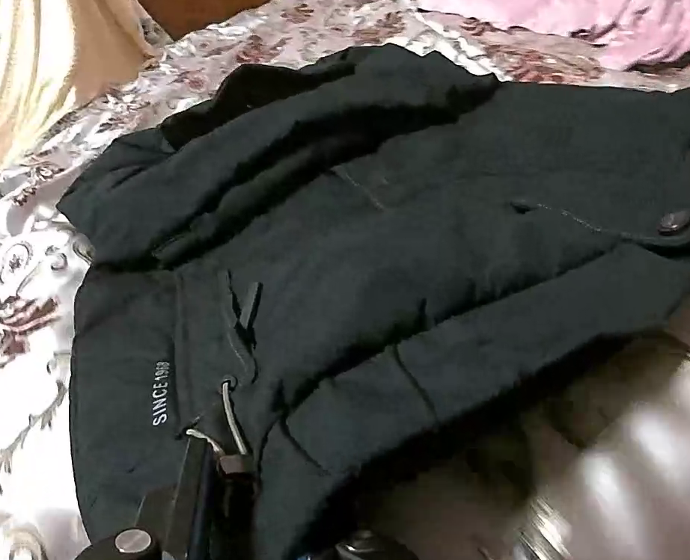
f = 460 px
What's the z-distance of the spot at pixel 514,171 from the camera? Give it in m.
roughly 0.236 m

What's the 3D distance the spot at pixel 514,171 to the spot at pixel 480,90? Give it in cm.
roughly 11.0 cm

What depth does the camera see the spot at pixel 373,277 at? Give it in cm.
roughly 17.6 cm

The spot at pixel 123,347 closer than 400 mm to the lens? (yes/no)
yes

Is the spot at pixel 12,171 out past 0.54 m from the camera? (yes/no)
yes

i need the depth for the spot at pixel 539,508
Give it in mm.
roughly 127 mm

